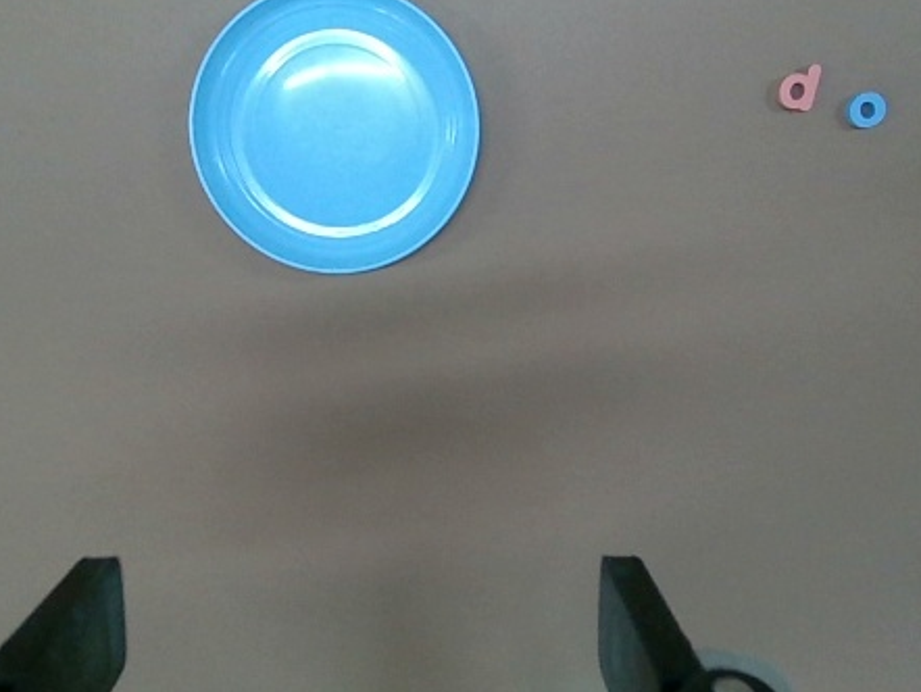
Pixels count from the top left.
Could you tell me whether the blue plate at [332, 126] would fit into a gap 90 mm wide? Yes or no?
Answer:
No.
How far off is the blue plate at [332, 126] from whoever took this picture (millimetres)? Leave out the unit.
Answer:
567
